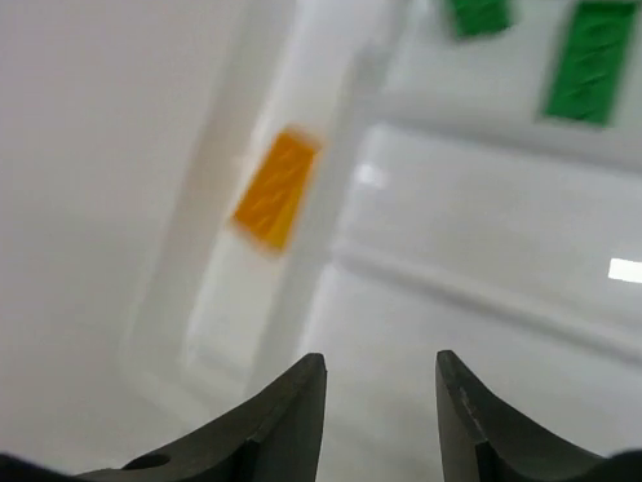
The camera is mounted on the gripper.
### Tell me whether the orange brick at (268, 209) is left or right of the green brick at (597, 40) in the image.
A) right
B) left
B) left

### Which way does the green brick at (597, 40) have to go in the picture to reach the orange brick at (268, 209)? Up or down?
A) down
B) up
A) down

